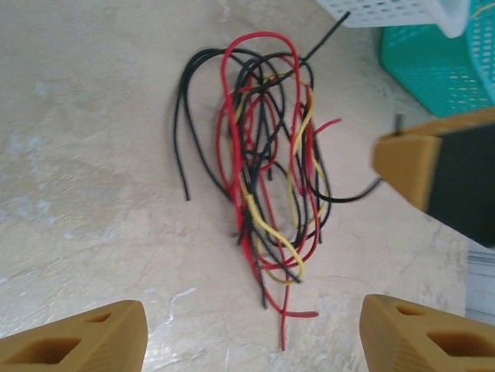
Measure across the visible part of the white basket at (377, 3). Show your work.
Real size ≈ 12.7 cm
Edge pixels: (326, 9), (468, 9)
Apparent size = 468 - 326 = 142 px
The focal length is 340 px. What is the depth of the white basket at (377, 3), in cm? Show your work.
Distance = focal length · real size / apparent size = 340 · 12.7 / 142 = 30.4 cm
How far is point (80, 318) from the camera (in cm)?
8.0
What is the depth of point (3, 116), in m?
0.163
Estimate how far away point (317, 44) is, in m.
0.328
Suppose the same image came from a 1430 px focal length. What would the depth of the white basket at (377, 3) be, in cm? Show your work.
Distance = focal length · real size / apparent size = 1430 · 12.7 / 142 = 127.9 cm
